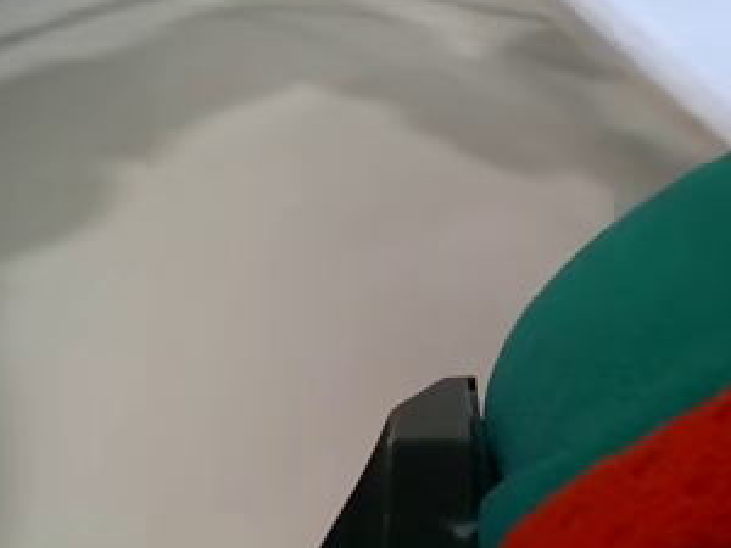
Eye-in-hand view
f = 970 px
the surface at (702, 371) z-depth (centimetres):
6.1
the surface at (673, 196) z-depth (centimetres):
7.4
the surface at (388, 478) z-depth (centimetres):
7.5
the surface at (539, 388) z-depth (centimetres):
7.3
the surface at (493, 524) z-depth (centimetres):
6.5
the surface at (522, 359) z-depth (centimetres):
7.9
